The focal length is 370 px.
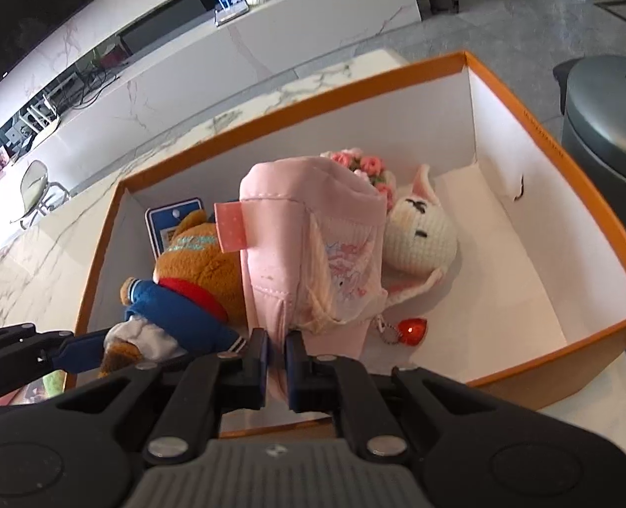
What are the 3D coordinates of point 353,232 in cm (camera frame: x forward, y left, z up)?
(14.4, -1.6, 0.8)

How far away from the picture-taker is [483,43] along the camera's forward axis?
44.72 inches

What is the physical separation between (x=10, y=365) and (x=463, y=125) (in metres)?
0.34

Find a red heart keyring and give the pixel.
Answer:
(414, 327)

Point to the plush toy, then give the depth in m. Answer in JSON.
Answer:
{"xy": [191, 264], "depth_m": 0.182}

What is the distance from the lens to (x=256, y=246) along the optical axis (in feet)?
0.47

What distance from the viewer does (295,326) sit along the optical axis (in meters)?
0.14

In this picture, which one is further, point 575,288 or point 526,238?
point 526,238

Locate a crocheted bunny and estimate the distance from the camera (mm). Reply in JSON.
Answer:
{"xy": [422, 235], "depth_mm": 231}

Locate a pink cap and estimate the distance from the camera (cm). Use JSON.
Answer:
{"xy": [310, 240], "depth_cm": 13.7}

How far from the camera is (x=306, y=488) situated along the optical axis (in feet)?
0.15

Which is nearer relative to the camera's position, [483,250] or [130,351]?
[130,351]

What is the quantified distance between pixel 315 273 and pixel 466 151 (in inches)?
8.91

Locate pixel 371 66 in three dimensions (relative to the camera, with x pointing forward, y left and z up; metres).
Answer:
(0.471, -0.086, 0.260)

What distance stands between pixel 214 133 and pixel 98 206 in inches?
8.65

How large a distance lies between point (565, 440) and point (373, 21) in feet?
5.41

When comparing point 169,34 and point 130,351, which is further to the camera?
point 169,34

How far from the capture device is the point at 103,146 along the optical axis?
147.6 cm

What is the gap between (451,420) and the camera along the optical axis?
0.06 meters

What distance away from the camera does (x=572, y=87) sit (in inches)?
13.48

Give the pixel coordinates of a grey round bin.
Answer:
[623, 125]

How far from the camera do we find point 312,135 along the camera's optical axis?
10.48 inches

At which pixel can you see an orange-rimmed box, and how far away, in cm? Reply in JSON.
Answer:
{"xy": [288, 118], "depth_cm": 25.5}
